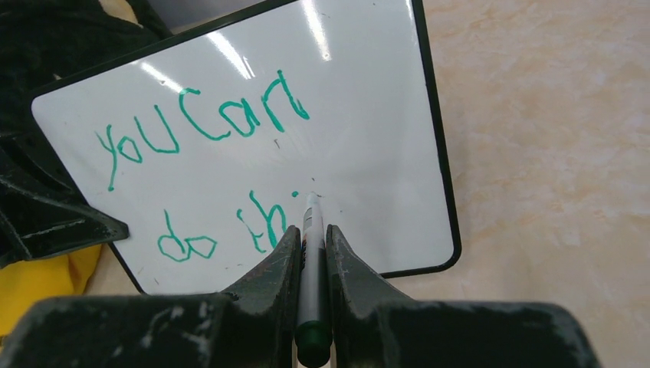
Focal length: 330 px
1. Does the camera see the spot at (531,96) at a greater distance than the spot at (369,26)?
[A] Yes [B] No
[A]
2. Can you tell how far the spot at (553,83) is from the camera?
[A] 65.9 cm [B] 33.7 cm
[B]
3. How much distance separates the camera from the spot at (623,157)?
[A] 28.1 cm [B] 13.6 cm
[A]
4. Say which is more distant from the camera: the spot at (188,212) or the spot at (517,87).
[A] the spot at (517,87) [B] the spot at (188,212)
[A]
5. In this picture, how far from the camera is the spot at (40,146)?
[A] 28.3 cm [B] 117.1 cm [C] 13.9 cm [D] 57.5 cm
[A]
